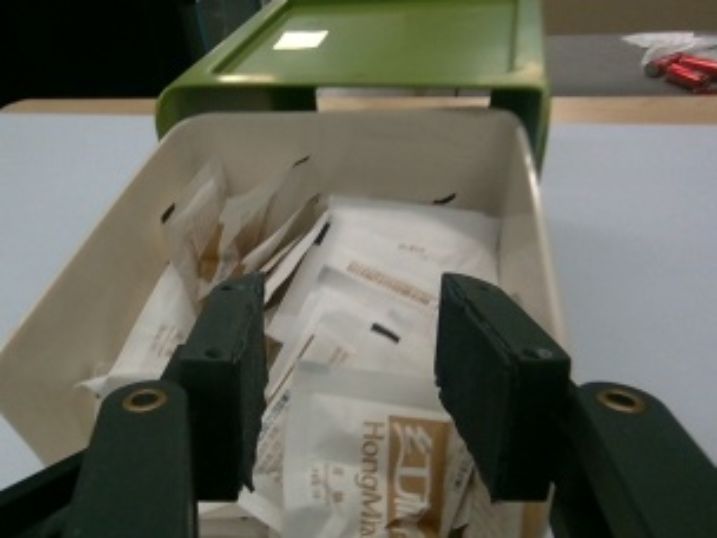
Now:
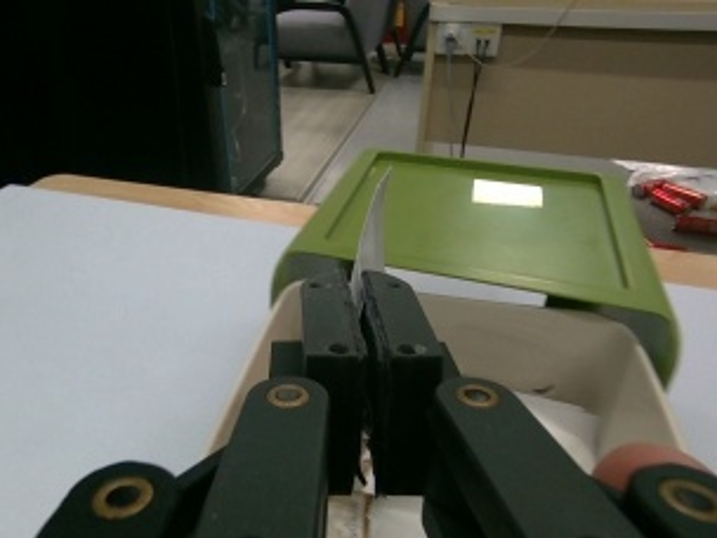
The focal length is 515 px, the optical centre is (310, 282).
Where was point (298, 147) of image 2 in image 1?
hidden
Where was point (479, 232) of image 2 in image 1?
[377, 49]
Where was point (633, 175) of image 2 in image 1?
[647, 53]
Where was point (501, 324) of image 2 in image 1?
[394, 133]
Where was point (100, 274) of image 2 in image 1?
[58, 182]
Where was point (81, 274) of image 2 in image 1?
[40, 184]
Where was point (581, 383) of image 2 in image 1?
[483, 187]
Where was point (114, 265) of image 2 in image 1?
[72, 172]
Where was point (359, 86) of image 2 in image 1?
out of view
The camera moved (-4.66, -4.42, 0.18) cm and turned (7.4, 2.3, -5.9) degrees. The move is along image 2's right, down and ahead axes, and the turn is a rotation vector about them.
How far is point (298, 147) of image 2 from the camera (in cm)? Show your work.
In image 1: hidden, so can't triangulate
Estimated depth ≈ 255.2 cm
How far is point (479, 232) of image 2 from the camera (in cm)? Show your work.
In image 1: (377, 49)
Lens distortion: small
With the camera's turn undone = (377, 49) rotated by (-7.4, -2.3, 5.9) degrees = (372, 132)
Shift in x = 372 - 479 = -107 px
Pixels from centre = 372 - 310 = 62 px
Depth = (focal length * move right - pixels from centre * move ahead) / shift = (515 * (-4.66) - 62 * 0.18) / (-107) = (-2399.9 - 11.16) / (-107) = -2411.06 / (-107) = 22.5 cm
